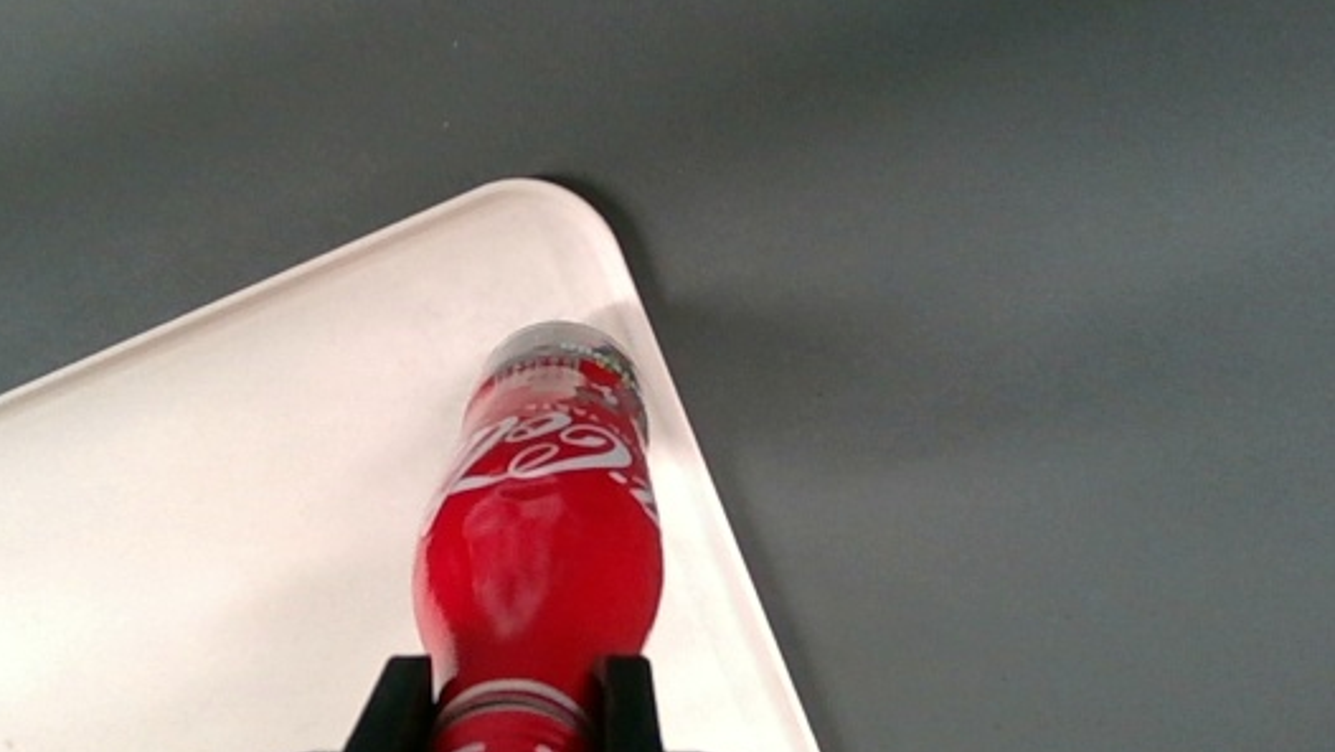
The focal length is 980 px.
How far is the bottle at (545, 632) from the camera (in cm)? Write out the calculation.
Physical size ~ 3.9 cm
Edge pixels: (418, 630), (644, 634)
Size in pixels = sqrt((644 - 418)**2 + (634 - 630)**2) = 226 px
Distance from the camera = focal length * physical size / size in pixels = 980 * 3.9 / 226 = 16.9 cm
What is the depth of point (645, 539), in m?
0.186
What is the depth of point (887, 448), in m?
0.326
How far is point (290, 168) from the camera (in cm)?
32.7
